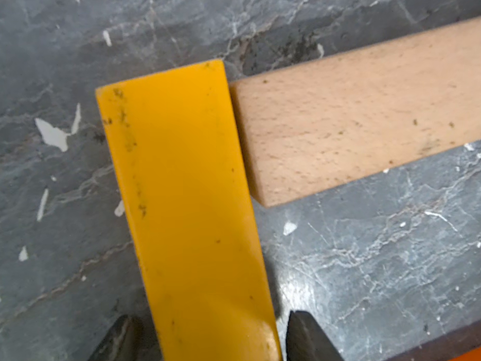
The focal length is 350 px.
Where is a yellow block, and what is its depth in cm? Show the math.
Location: (170, 124)
Opposite edges: (142, 275), (260, 246)
Size in the image = sqrt((260 - 142)^2 + (275 - 246)^2) = 122 px
Physical size: about 2.8 cm
Distance = focal length * physical size / size in the image = 350 * 2.8 / 122 = 8.0 cm
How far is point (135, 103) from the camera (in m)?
0.07
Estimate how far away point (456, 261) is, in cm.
11.2
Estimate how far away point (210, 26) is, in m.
0.09
